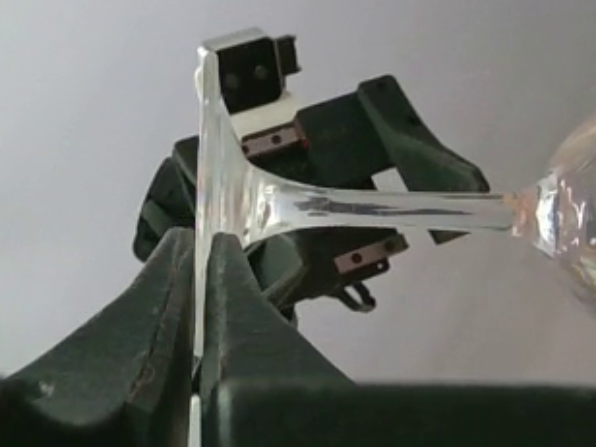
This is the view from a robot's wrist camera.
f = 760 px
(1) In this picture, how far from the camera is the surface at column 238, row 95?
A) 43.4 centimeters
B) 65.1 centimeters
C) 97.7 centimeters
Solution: A
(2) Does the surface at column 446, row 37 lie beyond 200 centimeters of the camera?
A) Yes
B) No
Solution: B
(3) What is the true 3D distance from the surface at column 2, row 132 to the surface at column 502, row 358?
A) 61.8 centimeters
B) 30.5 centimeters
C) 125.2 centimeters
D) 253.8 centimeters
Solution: A
